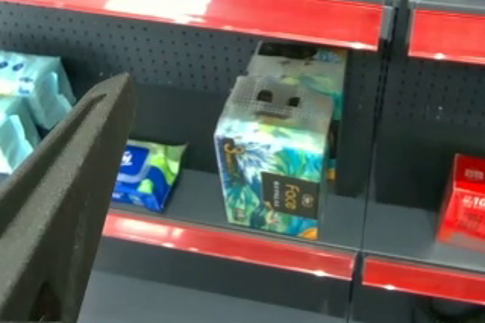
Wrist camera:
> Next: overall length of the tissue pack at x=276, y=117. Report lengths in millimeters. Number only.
193
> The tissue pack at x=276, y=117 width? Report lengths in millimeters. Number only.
124
